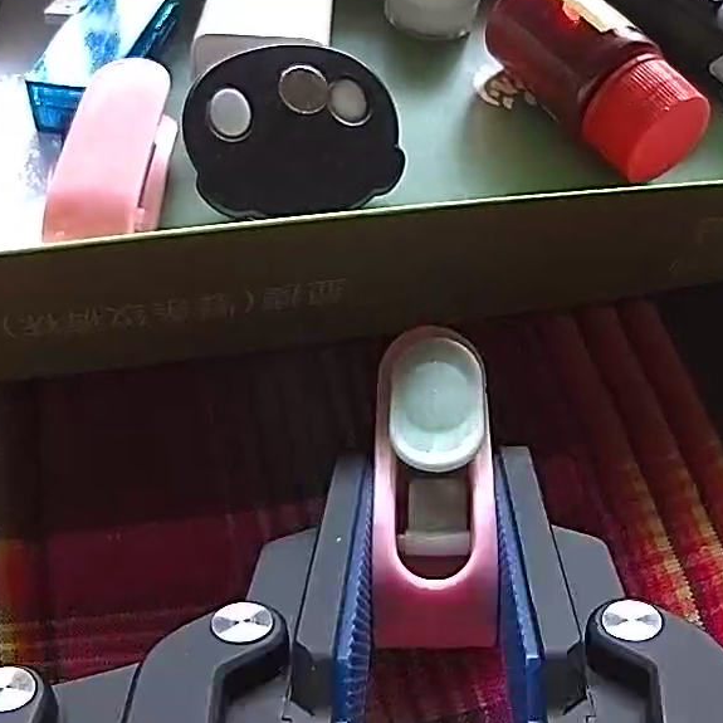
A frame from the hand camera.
In a depth image where larger numbers mean farther from the camera, which would have the larger value, the red-capped bottle at pixel (568,44) or the pink tape dispenser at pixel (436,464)?
=> the red-capped bottle
Which edge of the image, right or left, should be trimmed inward to remove the pink tape dispenser while keeping the red-capped bottle at pixel (568,44)?
=> left
Does moving the pink tape dispenser a short way to the left in the image take it farther from the red-capped bottle at pixel (568,44)?
=> yes
Imagine walking toward the camera from a point far beyond both objects along its line of sight. Which would you reach second, the pink tape dispenser or the red-capped bottle at pixel (568,44)?
=> the pink tape dispenser
